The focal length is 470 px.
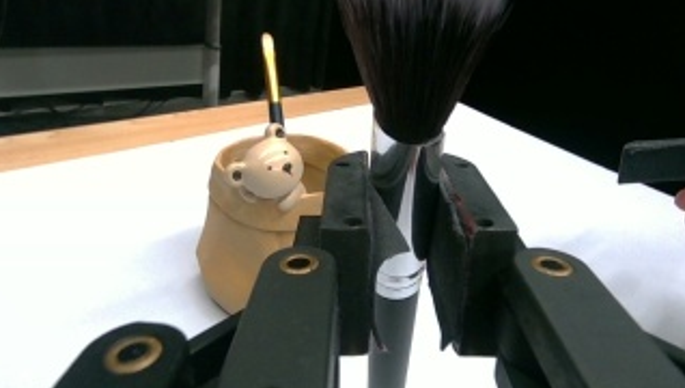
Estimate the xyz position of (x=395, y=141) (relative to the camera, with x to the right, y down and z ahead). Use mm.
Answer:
(9, -9, 83)

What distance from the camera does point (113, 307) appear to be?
9.66 inches

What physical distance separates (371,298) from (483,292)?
1.9cm

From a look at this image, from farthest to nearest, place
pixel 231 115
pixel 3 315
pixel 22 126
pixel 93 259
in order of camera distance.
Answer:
pixel 22 126
pixel 231 115
pixel 93 259
pixel 3 315

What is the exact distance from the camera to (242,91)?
89.89 inches

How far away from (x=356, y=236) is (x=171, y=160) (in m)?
0.338

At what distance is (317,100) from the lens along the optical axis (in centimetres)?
60.8

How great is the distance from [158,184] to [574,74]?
1009mm

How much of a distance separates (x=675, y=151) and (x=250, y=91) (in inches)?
87.32

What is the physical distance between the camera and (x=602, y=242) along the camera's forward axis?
15.08 inches

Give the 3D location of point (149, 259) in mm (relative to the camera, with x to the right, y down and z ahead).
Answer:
(-114, 38, 280)

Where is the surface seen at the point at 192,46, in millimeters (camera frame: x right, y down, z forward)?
(-551, -544, 1705)

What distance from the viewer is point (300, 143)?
0.275m

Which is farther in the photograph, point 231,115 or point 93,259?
point 231,115

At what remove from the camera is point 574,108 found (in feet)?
3.523

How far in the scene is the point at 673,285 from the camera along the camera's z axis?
1.135 feet

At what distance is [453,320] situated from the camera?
0.083 meters

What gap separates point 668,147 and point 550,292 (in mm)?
250

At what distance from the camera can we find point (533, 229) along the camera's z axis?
0.382 metres

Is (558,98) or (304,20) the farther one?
(304,20)

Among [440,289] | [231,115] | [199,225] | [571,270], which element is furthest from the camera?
[231,115]

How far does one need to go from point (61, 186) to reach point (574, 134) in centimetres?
107.0

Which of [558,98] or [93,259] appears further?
[558,98]
